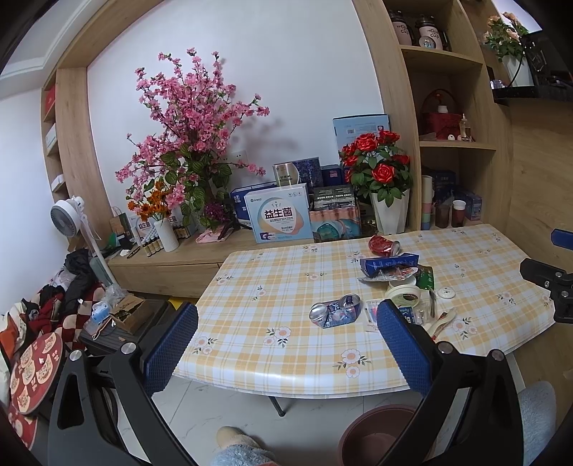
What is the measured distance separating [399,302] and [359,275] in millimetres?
200

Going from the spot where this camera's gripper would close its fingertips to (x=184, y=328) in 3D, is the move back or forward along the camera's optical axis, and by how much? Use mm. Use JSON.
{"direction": "back", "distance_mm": 39}

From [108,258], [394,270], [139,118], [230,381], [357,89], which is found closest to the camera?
[230,381]

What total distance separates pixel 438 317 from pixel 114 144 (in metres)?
2.119

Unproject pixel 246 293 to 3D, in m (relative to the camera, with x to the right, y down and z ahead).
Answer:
(-0.118, 0.170, 0.661)

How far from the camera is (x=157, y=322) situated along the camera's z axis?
92.5 centimetres

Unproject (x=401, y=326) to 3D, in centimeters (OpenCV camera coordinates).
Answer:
(5.3, 4.0, 8.4)

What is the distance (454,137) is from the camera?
2.296 feet

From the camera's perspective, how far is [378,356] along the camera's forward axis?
1.222 feet

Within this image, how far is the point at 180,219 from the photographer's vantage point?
4.254 feet

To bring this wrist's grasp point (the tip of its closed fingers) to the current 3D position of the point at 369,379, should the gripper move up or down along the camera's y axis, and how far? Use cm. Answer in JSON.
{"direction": "down", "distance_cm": 23.5}

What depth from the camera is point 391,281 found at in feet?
1.611

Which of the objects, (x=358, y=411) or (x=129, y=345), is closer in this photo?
(x=129, y=345)

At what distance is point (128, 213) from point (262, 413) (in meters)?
1.717

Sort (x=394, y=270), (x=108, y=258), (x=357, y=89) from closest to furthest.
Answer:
(x=394, y=270) → (x=357, y=89) → (x=108, y=258)

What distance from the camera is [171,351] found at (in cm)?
7.7

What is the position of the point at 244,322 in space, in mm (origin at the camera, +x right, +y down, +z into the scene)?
(-107, 223, 547)

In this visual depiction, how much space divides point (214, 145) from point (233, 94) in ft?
1.038

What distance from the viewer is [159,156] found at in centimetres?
92.8

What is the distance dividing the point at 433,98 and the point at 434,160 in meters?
0.341

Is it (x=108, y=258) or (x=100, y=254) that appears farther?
(x=108, y=258)

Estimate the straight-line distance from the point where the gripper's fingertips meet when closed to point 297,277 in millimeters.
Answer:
564

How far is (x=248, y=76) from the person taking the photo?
0.940 meters

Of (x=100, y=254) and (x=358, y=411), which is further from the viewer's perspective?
(x=100, y=254)

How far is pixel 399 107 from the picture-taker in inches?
26.71

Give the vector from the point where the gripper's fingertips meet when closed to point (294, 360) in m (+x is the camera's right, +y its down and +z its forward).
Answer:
(0.020, 0.222, 0.284)

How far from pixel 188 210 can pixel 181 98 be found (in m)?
0.614
